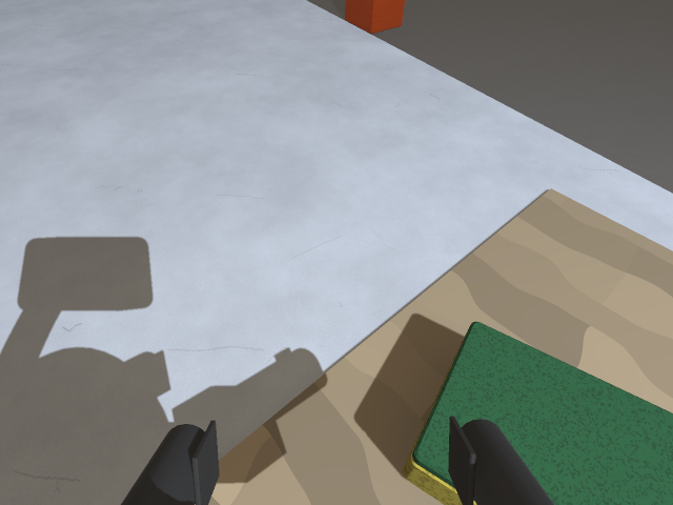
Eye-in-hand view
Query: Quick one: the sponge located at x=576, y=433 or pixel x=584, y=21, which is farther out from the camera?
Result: Pixel x=584, y=21.
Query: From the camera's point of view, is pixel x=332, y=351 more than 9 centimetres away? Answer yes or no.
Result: Yes.
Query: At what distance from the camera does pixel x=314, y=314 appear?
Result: Approximately 20.3 centimetres.
